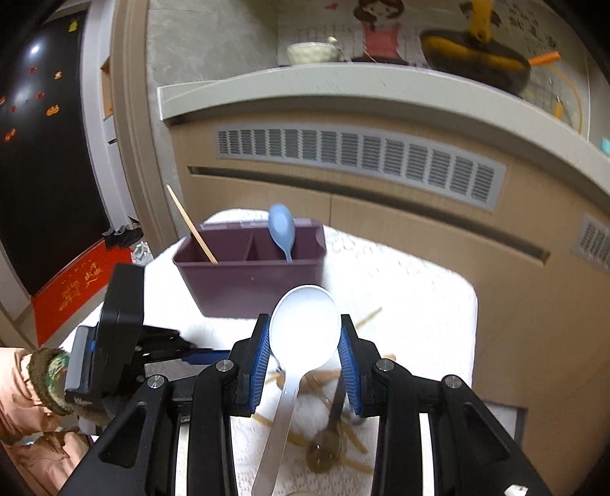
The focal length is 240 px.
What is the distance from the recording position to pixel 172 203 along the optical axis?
639 millimetres

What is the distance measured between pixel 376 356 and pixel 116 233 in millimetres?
1909

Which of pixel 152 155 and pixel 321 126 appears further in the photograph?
pixel 152 155

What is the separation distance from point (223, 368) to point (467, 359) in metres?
0.32

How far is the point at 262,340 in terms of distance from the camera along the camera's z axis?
9.6 cm

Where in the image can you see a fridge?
(41,153)

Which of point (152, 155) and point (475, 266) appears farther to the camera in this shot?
point (152, 155)

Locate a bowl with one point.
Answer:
[313,52]

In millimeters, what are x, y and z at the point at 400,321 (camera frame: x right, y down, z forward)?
(136, 88, 305)

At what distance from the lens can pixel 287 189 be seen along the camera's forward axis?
46.9 centimetres

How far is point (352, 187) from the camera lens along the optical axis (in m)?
0.40

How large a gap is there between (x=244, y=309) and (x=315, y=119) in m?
0.33

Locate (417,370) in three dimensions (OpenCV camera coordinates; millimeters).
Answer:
(140, 138, 243)

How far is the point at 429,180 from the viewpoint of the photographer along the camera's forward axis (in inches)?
12.41

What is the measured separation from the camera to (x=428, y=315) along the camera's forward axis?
307mm

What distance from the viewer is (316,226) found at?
1.011ft

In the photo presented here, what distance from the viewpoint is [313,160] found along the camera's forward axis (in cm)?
39.9

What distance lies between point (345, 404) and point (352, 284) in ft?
0.63

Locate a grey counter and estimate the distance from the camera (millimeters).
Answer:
(343, 82), 272 millimeters

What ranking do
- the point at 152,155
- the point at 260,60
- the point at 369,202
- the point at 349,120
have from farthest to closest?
the point at 260,60 > the point at 152,155 > the point at 369,202 > the point at 349,120

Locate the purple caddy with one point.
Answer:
(251,282)
